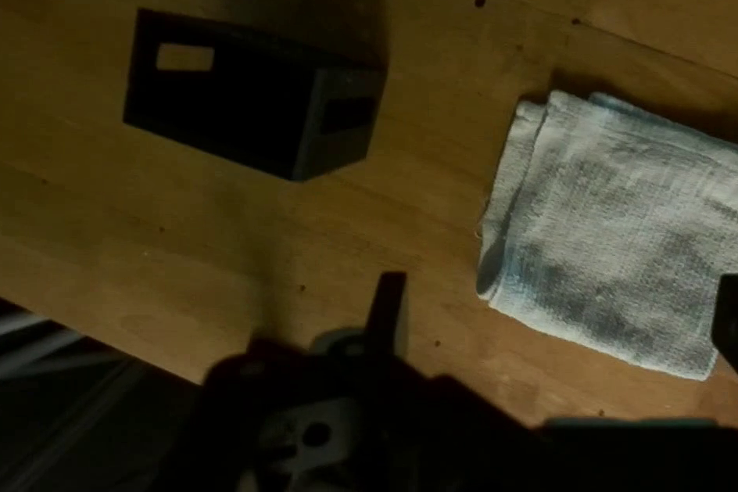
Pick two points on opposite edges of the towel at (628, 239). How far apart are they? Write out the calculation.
Actual size ≈ 19.0 cm
Edge pixels: (588, 346), (672, 122)
Size in the image = √((672 − 588)² + (346 − 122)²) = 239 px
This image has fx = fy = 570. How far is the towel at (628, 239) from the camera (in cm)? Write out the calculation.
Depth = focal length × actual size ÷ size in the image = 570 × 19.0 ÷ 239 = 45.3 cm
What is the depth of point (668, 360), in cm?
45.2
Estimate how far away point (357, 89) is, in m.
0.43
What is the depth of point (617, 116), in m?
0.44
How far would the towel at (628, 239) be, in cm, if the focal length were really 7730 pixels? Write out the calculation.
Depth = focal length × actual size ÷ size in the image = 7730 × 19.0 ÷ 239 = 614.5 cm
